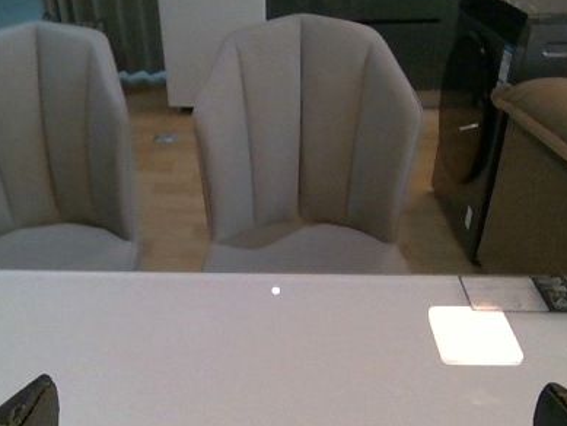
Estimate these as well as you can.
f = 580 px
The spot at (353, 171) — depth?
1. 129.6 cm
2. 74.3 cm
1.
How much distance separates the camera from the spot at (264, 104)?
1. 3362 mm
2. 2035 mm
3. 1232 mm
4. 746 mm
3.
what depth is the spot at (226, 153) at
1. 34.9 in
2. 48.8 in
2.
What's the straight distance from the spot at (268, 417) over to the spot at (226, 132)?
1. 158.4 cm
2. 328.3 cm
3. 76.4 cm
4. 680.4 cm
3.
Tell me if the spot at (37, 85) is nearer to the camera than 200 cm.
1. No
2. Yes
2.
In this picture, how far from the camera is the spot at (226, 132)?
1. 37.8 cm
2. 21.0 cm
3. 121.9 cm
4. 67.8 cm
3.
